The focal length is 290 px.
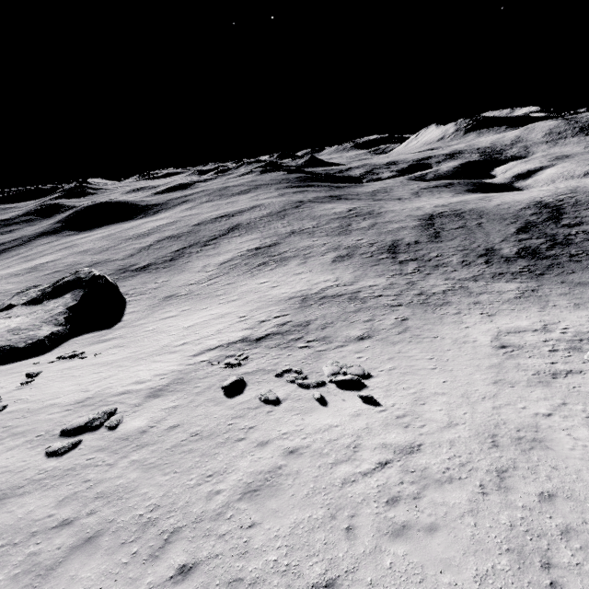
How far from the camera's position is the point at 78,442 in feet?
38.0

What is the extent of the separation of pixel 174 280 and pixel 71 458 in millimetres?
39801

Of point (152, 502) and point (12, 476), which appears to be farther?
point (12, 476)

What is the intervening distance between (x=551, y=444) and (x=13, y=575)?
50.3 ft

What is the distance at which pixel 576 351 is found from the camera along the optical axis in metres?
16.4

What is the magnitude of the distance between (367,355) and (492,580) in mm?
11583

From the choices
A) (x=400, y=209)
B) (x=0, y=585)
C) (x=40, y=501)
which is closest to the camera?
(x=0, y=585)

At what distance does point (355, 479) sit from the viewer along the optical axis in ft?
28.8

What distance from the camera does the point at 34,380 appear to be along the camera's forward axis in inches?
727

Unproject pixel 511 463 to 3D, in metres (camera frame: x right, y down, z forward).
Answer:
(6.54, 5.09, 8.88)

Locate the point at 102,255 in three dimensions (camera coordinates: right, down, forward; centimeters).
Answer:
(-4622, -942, 7094)

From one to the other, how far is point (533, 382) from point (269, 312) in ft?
60.2

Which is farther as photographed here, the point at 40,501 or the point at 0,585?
the point at 40,501

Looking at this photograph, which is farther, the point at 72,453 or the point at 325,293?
the point at 325,293

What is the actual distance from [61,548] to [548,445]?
14378mm

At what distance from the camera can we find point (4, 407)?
586 inches

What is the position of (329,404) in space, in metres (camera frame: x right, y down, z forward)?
(1.54, 4.78, 12.79)

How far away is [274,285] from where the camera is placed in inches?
1355

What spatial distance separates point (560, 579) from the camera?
19.8ft

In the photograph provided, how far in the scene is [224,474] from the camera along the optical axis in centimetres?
941

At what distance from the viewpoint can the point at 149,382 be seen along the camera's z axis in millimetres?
16344

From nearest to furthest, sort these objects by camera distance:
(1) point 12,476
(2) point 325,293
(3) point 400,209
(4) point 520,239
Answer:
(1) point 12,476
(2) point 325,293
(4) point 520,239
(3) point 400,209

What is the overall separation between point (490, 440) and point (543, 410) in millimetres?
3335
